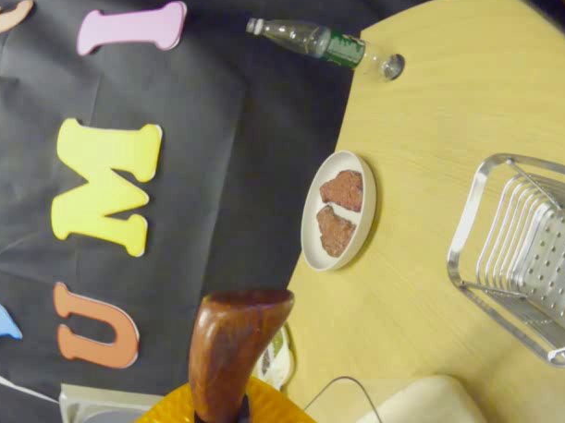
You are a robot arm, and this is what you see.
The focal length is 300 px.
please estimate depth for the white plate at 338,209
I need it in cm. approx. 47.3 centimetres
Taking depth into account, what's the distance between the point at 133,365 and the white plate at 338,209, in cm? approx. 75.8 centimetres
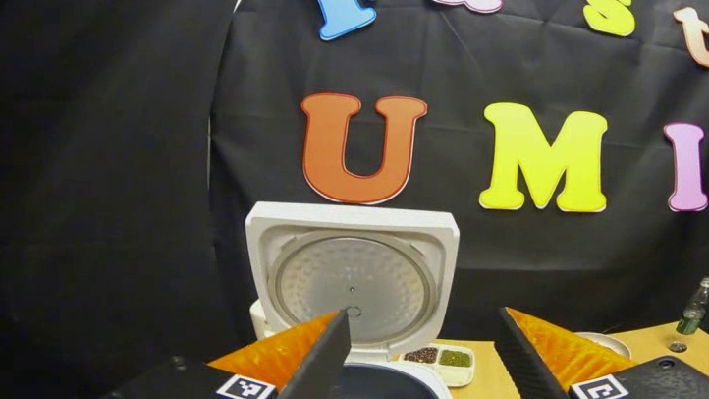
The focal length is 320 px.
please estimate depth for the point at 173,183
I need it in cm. approx. 70.0 centimetres
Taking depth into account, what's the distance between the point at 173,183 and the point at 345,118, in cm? approx. 47.9 centimetres
